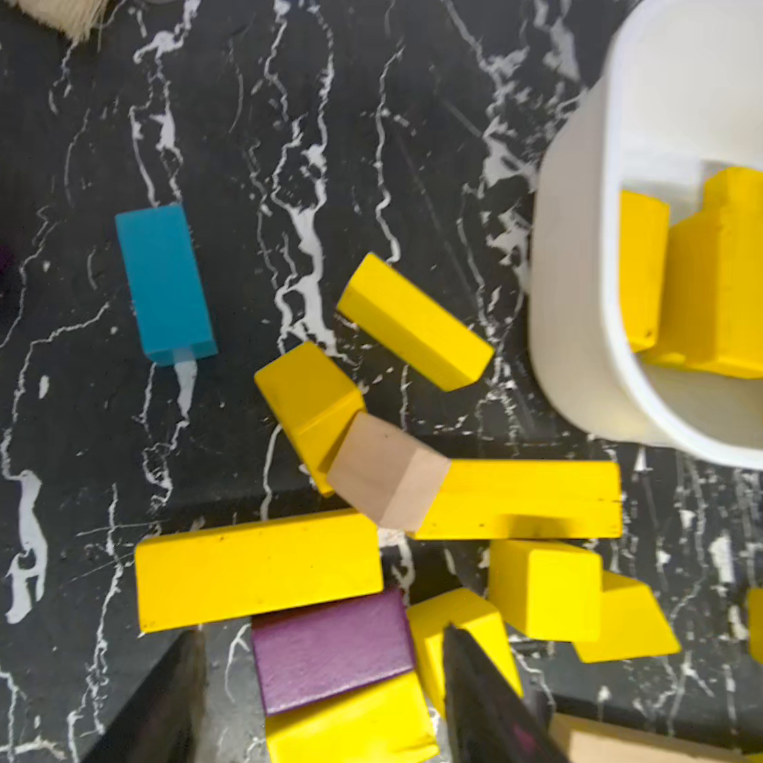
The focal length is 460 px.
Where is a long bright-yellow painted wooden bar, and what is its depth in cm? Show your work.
Pixel: (258, 567)
Opposite edges: (137, 587), (379, 551)
Size in pixels = √((379 - 137)² + (587 - 551)²) = 245 px
Real size ≈ 8.9 cm
Distance = focal length · real size / size in pixels = 460 · 8.9 / 245 = 16.7 cm
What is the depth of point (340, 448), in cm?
17.3
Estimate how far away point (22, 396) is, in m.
0.18
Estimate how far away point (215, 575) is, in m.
0.17
